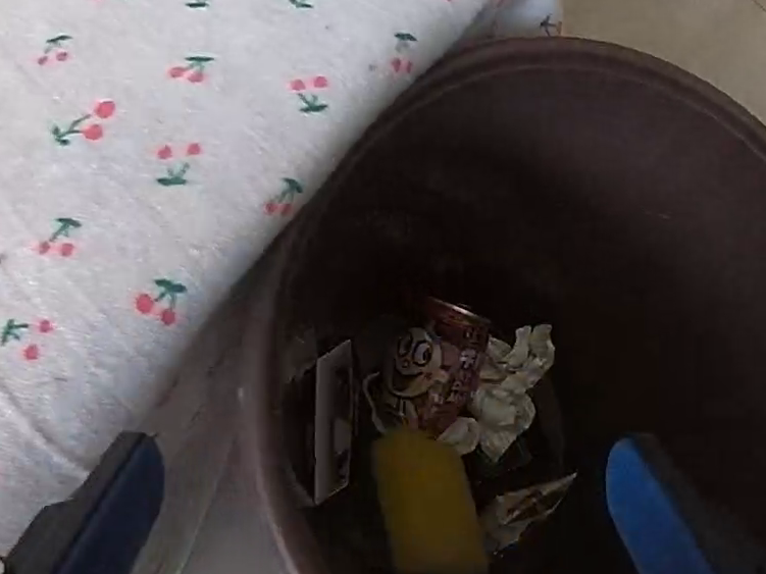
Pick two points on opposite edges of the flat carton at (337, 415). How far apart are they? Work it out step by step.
Physical span ≈ 9.3 cm
Opposite edges: (336, 493), (339, 343)
Apparent span = sqrt((339 - 336)^2 + (493 - 343)^2) = 150 px
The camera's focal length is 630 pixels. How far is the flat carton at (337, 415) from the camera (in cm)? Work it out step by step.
Distance from the camera = focal length * physical span / apparent span = 630 * 9.3 / 150 = 39.1 cm
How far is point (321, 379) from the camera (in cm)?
37.7
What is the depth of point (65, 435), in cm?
12.2
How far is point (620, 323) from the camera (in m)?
0.370
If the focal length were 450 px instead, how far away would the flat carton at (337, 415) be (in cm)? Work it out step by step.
Distance from the camera = focal length * physical span / apparent span = 450 * 9.3 / 150 = 27.9 cm
